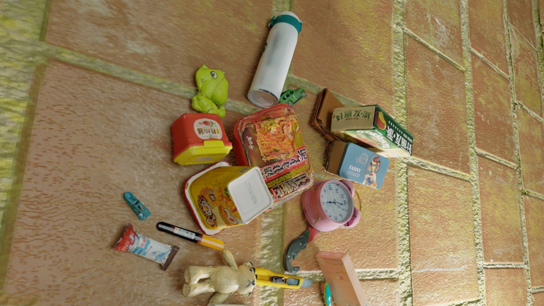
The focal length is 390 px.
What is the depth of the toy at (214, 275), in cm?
68.4
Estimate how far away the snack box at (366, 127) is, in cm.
96.5
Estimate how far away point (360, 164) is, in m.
0.93
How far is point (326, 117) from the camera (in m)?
0.95
